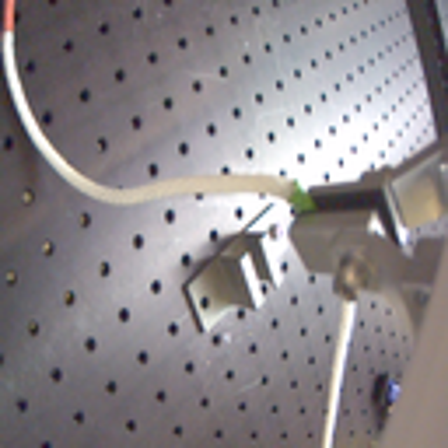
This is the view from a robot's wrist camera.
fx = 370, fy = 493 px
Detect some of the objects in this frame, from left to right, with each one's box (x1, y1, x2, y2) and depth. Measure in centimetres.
1. metal bracket: [186, 203, 294, 332]; 23.0 cm
2. small blue object: [385, 378, 402, 406]; 37.0 cm

